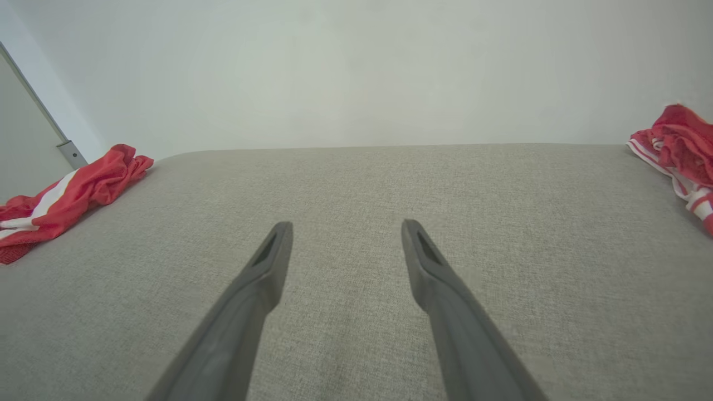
Looking at this photo, what's the depth of the garment @ (62,195) in cm? Approximately 37.0 centimeters
How far does the point at (333,145) lie from the point of view of this shot in cm? Approximately 60.9 centimeters
Please give distance of the point at (217,167) from the garment @ (62,195). Report lengths in cm. Approximately 21.7 centimeters
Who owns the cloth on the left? The photo can't tell me that.
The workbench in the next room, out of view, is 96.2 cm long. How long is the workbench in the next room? 96.2 cm
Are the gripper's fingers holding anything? No, nothing is between them.
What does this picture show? Two gripper fingers point over a plain grey-beige surface in front of a pale wall, with crumpled red and white cloth at the left and right edges.
